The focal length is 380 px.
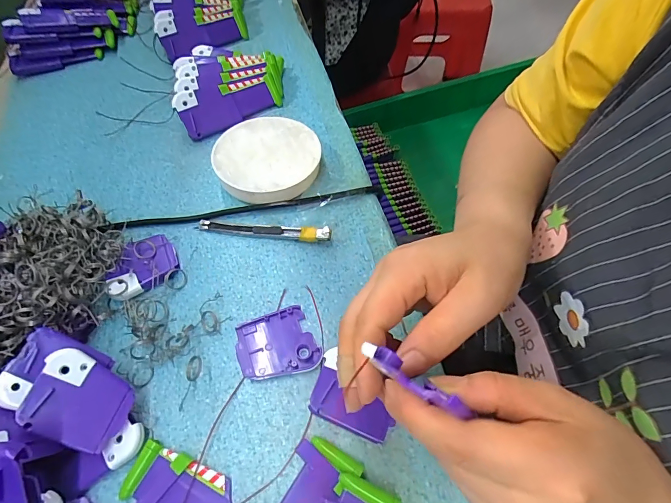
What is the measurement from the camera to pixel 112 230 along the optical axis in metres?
0.337

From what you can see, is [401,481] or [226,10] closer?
[401,481]

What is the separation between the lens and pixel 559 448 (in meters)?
0.162

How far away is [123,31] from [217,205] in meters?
0.367

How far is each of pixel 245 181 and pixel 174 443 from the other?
0.728ft

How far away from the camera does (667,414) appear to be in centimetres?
20.6

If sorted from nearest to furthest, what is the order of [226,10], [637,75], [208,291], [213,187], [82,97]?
[637,75]
[208,291]
[213,187]
[82,97]
[226,10]

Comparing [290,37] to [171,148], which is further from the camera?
[290,37]

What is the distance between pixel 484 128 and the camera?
0.384 meters

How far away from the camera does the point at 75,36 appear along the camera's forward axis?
0.479 m

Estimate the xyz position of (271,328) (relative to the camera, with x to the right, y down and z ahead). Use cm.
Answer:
(-5.3, 6.3, 30.4)

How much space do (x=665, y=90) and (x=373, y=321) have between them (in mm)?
200

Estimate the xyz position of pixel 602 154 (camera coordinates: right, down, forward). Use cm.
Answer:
(16.4, -6.0, 25.6)

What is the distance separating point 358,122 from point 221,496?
725mm

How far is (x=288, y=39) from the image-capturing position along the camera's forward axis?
1.762 feet

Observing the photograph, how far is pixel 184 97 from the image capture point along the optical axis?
40.2 centimetres

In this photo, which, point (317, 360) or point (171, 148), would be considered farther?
point (171, 148)

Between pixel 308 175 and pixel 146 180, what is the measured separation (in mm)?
177

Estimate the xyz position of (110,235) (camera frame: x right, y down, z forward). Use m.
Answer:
(-0.212, -0.015, 0.335)

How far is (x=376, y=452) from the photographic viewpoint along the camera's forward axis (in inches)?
10.38

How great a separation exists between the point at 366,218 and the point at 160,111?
0.941 feet

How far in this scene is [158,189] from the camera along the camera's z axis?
14.96 inches

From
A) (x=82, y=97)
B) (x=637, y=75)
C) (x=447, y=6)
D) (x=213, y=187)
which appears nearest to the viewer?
(x=637, y=75)
